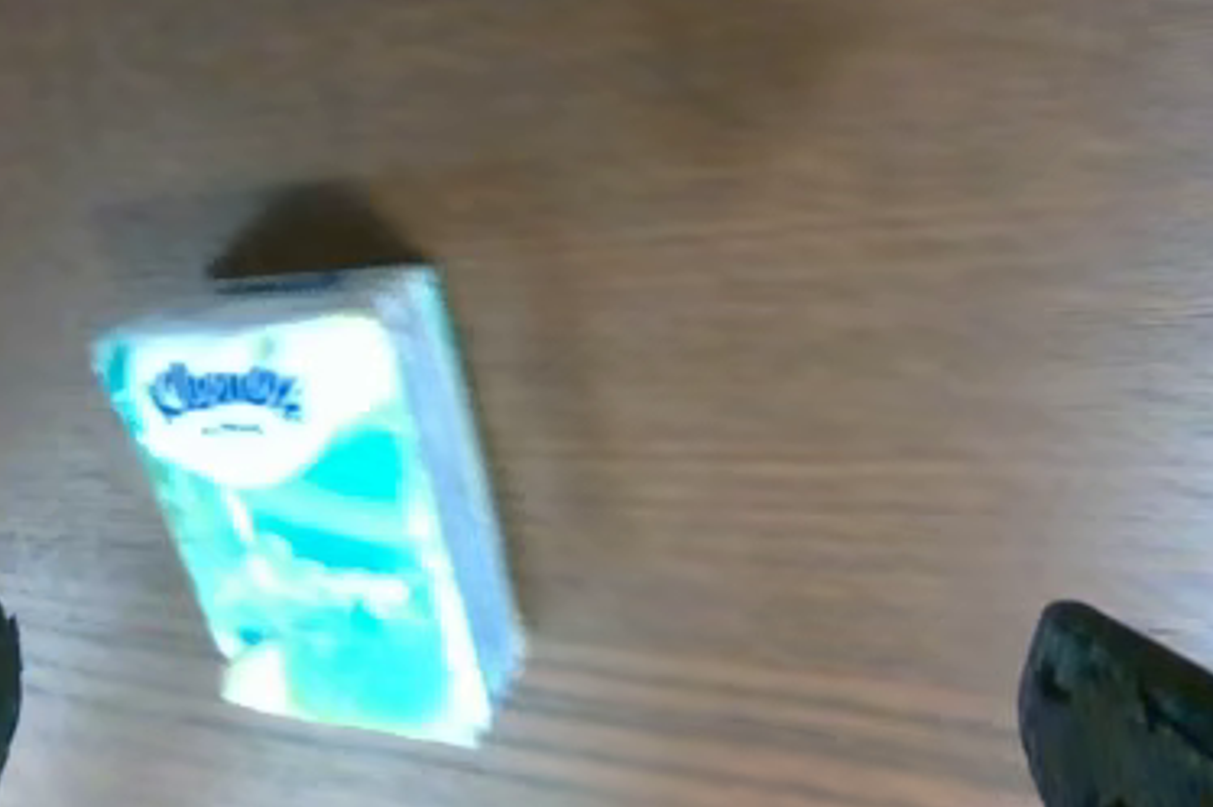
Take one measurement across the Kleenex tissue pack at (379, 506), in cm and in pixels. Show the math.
True size ≈ 5.1 cm
Opposite edges: (184, 557), (486, 479)
Size in the image = sqrt((486 - 184)^2 + (557 - 479)^2) = 312 px
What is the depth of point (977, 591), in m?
0.155
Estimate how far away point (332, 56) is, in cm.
16.2
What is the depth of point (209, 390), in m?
0.158
